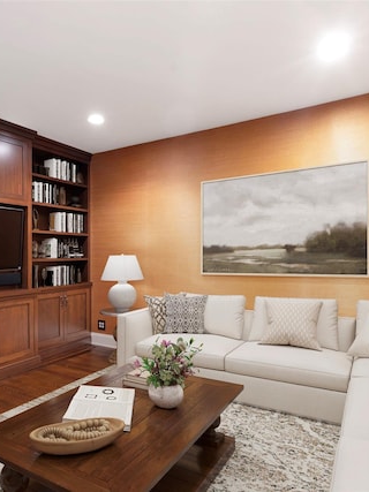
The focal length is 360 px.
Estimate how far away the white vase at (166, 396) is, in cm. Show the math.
Endpoints: (148, 394), (184, 394)
True span ≈ 18.8 cm
Apparent span = 184 - 148 = 36 px
Depth = focal length * true span / apparent span = 360 * 18.8 / 36 = 188.0 cm
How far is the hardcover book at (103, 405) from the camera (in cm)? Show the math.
Endpoints: (68, 404), (132, 416)
True span ≈ 34.3 cm
Apparent span = sqrt((132 - 68)^2 + (416 - 404)^2) = 65 px
Depth = focal length * true span / apparent span = 360 * 34.3 / 65 = 190.0 cm
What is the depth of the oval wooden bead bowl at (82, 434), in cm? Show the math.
Endpoints: (30, 441), (124, 431)
True span ≈ 39.4 cm
Apparent span = sqrt((124 - 30)^2 + (441 - 431)^2) = 95 px
Depth = focal length * true span / apparent span = 360 * 39.4 / 95 = 149.3 cm
